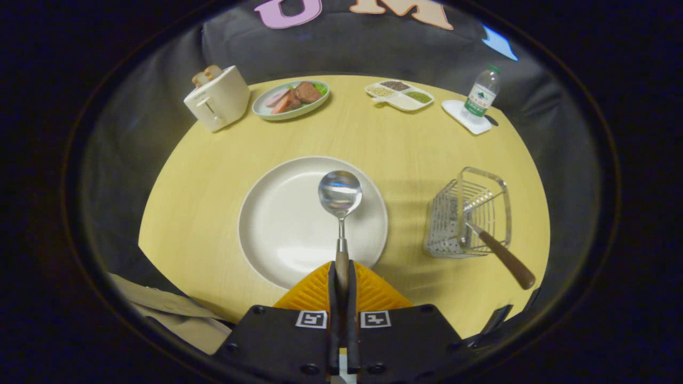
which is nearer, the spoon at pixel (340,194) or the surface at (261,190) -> spoon at pixel (340,194)
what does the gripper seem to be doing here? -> moving a spoon while setting a table
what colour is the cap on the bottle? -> green
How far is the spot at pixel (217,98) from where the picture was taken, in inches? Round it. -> 11
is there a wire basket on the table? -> yes, on the right side
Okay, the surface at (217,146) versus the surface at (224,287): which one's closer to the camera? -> surface at (224,287)
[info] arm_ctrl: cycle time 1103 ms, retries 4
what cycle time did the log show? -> 1103 ms
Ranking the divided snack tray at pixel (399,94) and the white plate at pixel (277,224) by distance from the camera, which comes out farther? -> divided snack tray
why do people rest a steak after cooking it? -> so it keeps more of its juices
